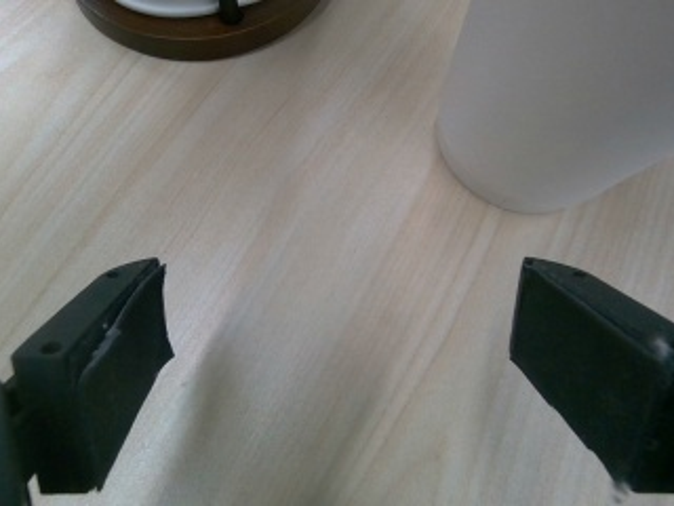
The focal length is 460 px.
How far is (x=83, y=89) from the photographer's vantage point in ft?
0.52

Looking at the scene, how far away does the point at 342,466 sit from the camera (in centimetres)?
12.8

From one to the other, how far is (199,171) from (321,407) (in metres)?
0.09

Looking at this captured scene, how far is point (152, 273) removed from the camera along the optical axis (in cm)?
8.8

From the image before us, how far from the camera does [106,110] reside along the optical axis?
156mm

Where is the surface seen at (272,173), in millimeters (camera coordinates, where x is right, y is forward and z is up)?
(-22, 156, 27)

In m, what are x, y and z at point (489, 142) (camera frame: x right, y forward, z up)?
(0.044, 0.138, 0.032)

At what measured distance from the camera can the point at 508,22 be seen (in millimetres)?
107

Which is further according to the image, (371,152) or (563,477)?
(371,152)

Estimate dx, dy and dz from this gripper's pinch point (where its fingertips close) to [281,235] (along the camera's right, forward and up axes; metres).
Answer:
(-0.018, 0.035, 0.013)

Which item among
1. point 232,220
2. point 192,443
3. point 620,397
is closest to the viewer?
point 620,397

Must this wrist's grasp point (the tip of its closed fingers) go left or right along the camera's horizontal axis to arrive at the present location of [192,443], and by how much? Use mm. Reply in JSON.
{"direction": "left", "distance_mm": 39}

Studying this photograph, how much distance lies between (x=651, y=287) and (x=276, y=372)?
0.12 meters

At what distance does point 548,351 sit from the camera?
89mm

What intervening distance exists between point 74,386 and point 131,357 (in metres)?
0.02

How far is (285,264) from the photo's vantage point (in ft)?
0.48

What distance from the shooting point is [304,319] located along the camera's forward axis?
0.461ft

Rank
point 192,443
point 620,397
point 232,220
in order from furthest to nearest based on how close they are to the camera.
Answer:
point 232,220 → point 192,443 → point 620,397

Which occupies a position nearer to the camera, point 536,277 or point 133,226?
point 536,277

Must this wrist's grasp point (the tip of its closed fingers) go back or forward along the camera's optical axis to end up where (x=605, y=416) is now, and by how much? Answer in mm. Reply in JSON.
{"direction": "back", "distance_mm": 37}

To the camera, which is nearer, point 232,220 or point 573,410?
point 573,410

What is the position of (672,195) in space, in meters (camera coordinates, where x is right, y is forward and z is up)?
(0.116, 0.170, 0.020)

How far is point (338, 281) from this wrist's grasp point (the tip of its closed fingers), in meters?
0.03

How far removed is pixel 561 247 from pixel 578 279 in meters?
0.08

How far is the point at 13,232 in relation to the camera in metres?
0.14

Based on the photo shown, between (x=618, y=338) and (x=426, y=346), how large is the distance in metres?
0.07
